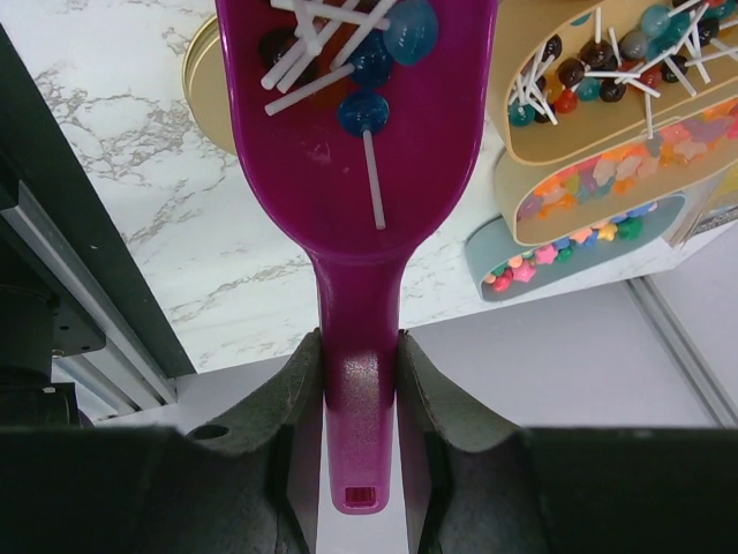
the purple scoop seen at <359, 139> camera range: 109 mm
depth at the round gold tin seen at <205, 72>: 195 mm
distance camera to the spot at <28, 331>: 264 mm
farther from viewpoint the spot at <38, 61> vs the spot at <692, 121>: the spot at <692, 121>
